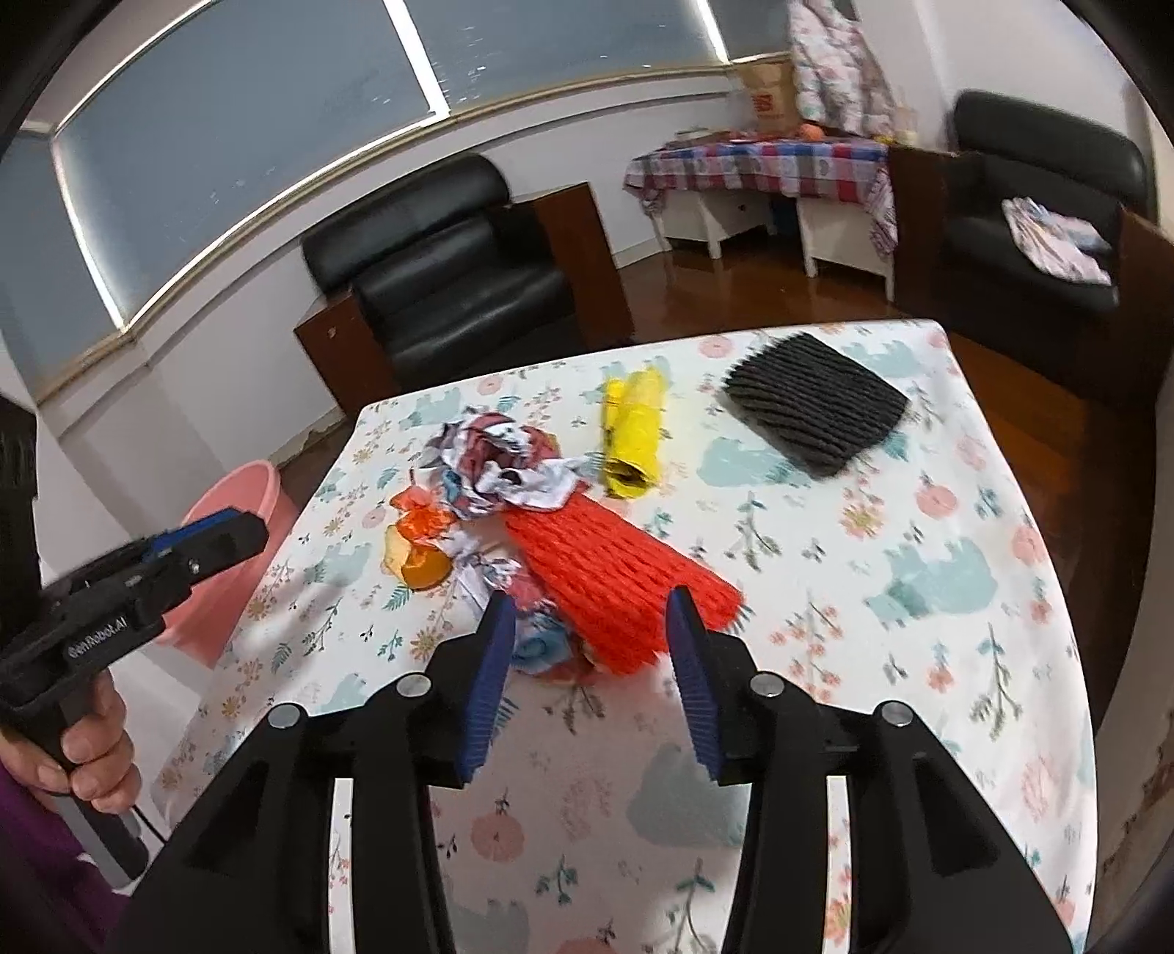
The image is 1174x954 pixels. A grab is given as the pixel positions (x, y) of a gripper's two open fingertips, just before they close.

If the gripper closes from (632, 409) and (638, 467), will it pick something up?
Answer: No

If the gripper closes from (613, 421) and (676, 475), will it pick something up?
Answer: No

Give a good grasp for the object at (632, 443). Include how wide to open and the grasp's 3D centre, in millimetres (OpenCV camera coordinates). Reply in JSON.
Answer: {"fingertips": [[590, 443], [682, 428]], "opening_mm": 57, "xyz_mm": [28, -28, 268]}

